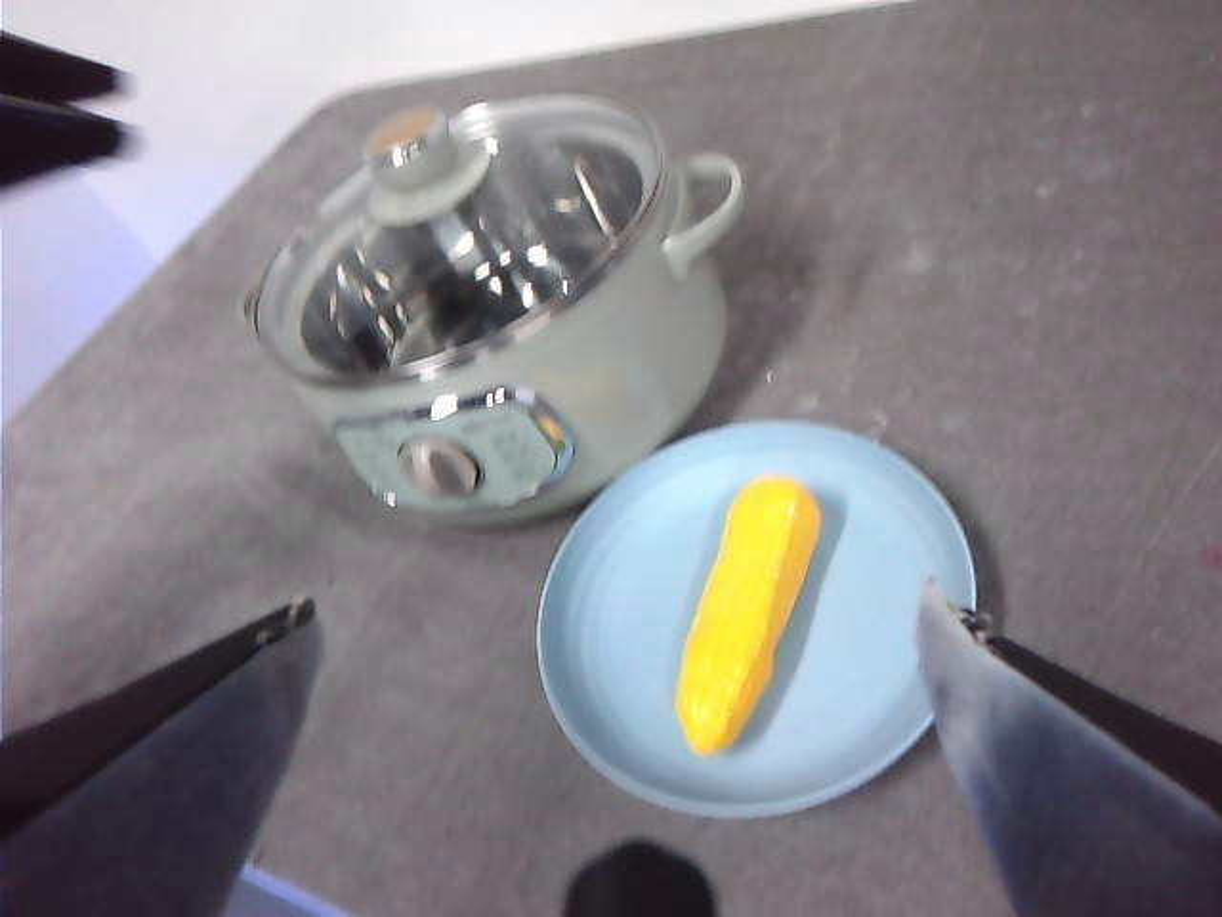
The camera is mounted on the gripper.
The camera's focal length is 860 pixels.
Input: width of the corn at pixel <749, 612>? (in millimetres) Reply in plain English.
Output: About 39 millimetres.
Input: Estimate the distance from the camera to the corn at pixel <749, 612>. (in millimetres) Reply in plain English.
Output: Approximately 369 millimetres.
Input: How far does the plate at pixel <860, 537> lie from the point of view of this shot? (in millimetres) Reply in plain English.
Output: 414 millimetres from the camera.
Input: The corn at pixel <749, 612>, length end to end? (in millimetres) Reply in plain English.
Output: 131 millimetres.
